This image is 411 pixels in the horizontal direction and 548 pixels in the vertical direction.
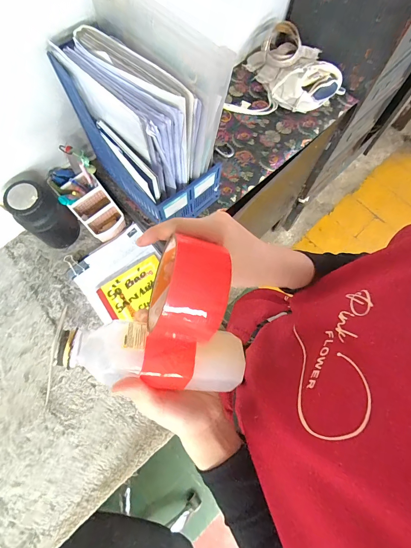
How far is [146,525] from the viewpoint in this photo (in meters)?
0.87

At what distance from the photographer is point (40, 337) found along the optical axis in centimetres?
70.9

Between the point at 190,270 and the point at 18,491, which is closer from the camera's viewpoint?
the point at 190,270

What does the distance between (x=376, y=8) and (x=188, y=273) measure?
910mm

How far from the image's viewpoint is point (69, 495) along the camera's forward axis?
0.63 m

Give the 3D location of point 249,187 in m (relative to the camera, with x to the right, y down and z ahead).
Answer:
(0.113, -0.222, 0.746)

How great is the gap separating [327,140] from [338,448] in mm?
1020

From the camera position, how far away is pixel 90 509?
2.071 feet

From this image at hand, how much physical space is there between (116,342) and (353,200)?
1706mm

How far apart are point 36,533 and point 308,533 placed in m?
0.66

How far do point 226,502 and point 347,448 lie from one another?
17.3 cm

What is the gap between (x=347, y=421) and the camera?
0.713 ft

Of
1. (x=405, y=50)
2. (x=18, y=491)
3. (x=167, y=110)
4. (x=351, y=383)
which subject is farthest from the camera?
(x=405, y=50)

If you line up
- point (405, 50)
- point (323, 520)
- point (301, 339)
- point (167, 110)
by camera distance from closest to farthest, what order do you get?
point (323, 520) → point (301, 339) → point (167, 110) → point (405, 50)

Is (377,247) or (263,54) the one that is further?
(377,247)

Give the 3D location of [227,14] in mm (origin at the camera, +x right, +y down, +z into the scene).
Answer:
(77, -917, 997)

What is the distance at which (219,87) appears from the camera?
1.427ft

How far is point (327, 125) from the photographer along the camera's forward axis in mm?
816

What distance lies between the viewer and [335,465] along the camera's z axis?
0.660 feet

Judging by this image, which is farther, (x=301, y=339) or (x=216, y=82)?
(x=216, y=82)

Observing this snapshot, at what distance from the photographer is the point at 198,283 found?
24.9 centimetres

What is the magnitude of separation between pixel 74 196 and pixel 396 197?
5.779 feet

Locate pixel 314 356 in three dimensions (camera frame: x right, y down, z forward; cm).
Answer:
(10.1, 7.5, 27.9)
